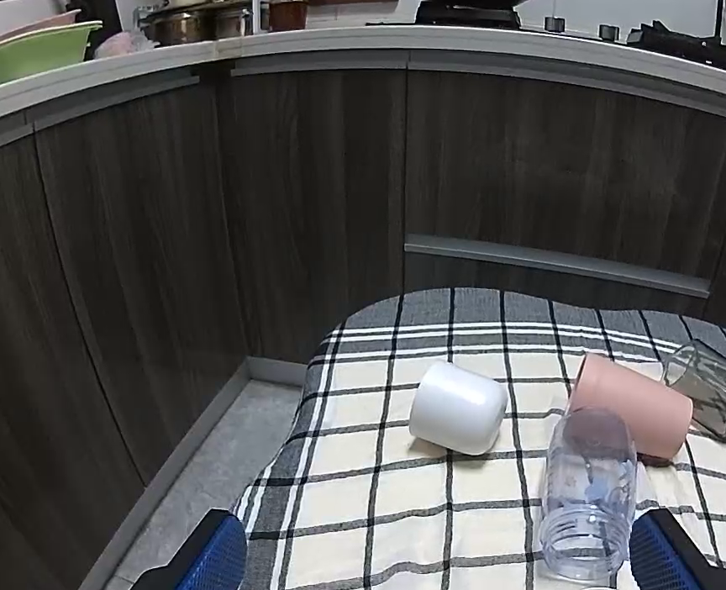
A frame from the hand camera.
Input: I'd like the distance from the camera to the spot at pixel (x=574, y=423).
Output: The camera is 353 millimetres from the spot at pixel (x=574, y=423).
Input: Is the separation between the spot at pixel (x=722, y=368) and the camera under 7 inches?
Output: no
